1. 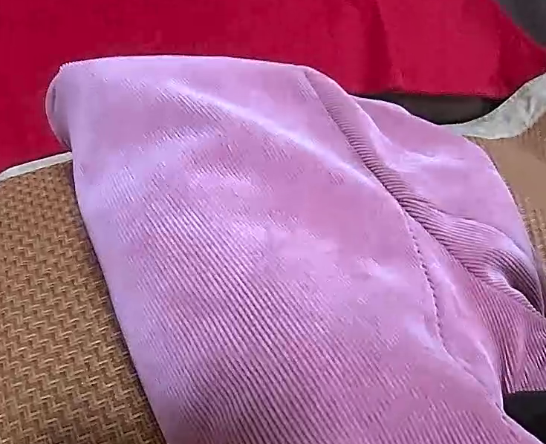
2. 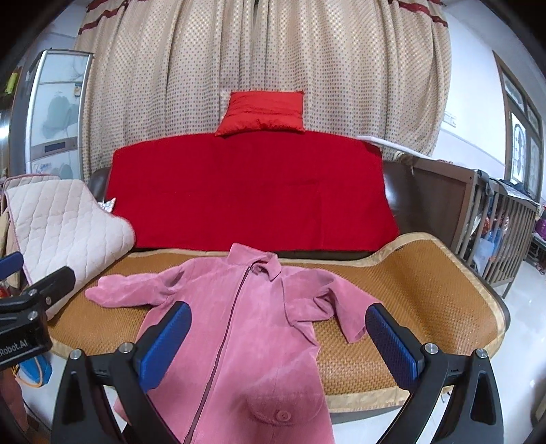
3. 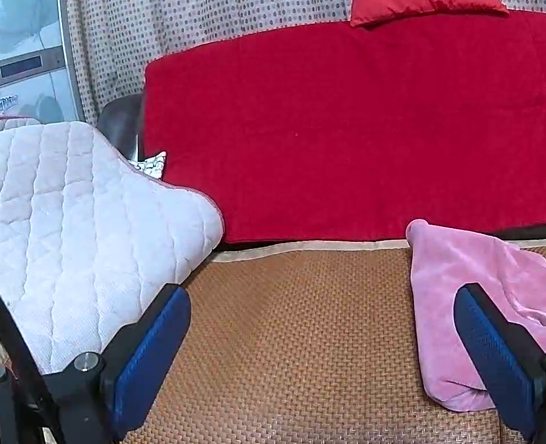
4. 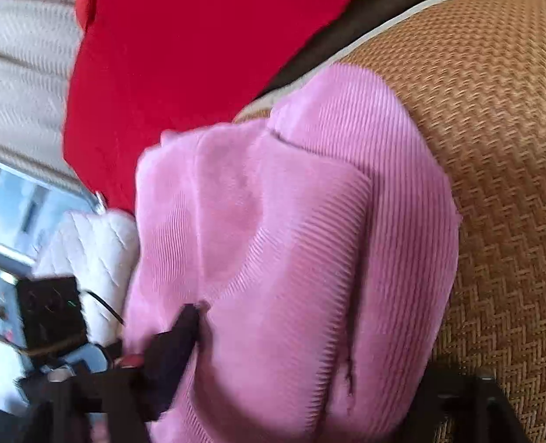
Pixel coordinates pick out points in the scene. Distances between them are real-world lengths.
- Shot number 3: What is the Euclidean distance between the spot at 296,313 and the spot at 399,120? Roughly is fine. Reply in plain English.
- Close to 460 millimetres.
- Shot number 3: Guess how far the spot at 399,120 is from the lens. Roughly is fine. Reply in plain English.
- It's roughly 706 millimetres from the lens.
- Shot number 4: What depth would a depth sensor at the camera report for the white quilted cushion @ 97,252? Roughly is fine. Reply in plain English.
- It's about 643 millimetres away.
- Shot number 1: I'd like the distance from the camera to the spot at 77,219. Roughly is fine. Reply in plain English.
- I'd estimate 283 millimetres.
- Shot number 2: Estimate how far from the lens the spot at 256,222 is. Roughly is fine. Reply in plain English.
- Its depth is about 778 millimetres.
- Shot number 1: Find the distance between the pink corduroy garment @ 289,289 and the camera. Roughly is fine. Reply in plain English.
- It's roughly 147 millimetres from the lens.
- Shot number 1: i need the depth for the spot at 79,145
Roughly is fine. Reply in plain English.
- I'd estimate 209 millimetres.
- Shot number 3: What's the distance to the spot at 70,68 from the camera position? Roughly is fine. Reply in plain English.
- 1105 millimetres, roughly.
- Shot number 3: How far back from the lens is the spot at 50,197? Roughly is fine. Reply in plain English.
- The camera is 673 millimetres from the spot at 50,197.
